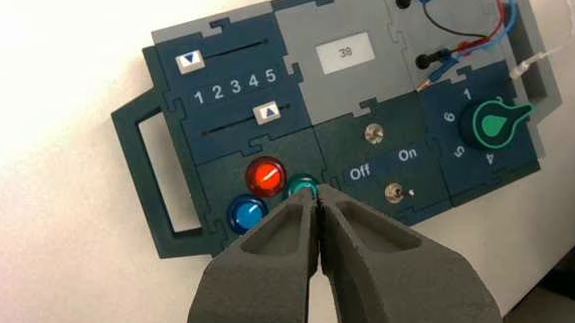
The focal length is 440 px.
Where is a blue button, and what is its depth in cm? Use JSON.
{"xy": [247, 211], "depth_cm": 33.4}
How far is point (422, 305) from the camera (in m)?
0.07
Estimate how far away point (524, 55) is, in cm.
42.3
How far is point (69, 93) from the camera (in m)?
0.40
